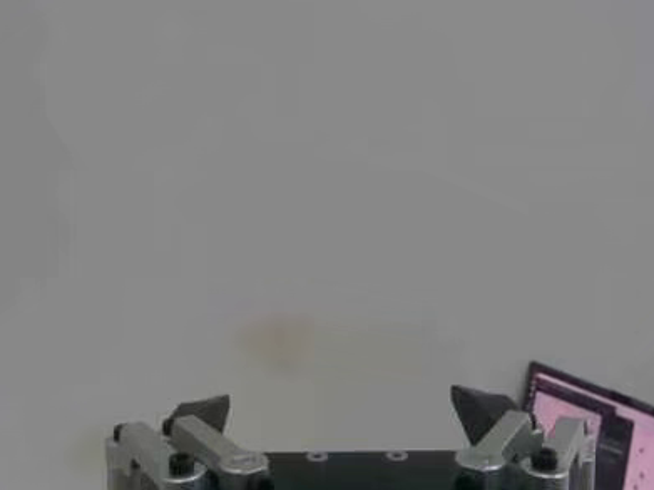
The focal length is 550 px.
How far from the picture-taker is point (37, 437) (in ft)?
1.96

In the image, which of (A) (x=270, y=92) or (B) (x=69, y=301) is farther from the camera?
(A) (x=270, y=92)

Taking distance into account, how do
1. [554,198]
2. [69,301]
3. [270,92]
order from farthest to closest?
[554,198]
[270,92]
[69,301]

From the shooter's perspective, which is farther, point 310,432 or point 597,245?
point 597,245

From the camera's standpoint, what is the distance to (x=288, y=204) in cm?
69.2

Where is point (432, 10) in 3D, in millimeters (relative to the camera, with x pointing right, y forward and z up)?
(142, 761, 315)

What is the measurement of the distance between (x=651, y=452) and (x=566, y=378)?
0.17 metres

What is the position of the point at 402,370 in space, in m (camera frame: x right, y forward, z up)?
(0.097, 0.709, -0.163)

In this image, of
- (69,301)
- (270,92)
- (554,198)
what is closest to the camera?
(69,301)

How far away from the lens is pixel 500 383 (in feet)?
2.43

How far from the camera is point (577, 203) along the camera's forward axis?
31.20 inches

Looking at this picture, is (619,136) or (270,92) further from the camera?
(619,136)

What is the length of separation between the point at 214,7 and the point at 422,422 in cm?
58.6

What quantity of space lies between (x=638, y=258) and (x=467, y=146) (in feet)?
1.02

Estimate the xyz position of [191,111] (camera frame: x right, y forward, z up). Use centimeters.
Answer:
(-16.4, 67.3, 16.1)

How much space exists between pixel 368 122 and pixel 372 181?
76 millimetres

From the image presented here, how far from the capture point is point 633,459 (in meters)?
0.76

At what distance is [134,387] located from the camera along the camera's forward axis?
2.064ft

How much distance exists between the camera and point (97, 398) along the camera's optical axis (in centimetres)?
61.8

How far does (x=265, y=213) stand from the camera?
0.68 metres

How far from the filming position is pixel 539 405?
0.74m

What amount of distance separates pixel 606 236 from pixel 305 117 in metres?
0.47
